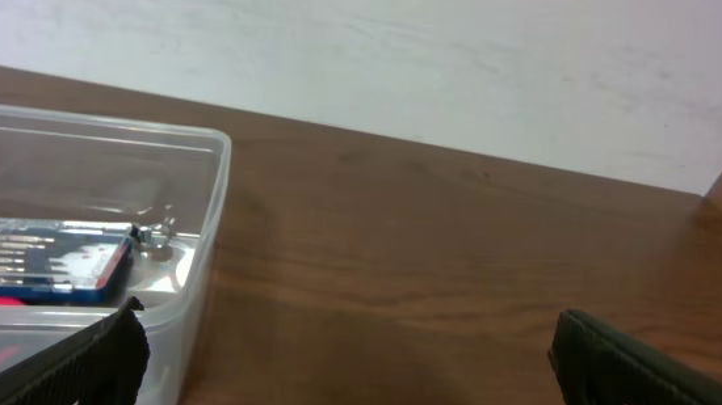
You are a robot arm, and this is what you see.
TCP to the container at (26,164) along tool axis (metres) = 0.231
left/right shift for the container (metres) = 0.247 left
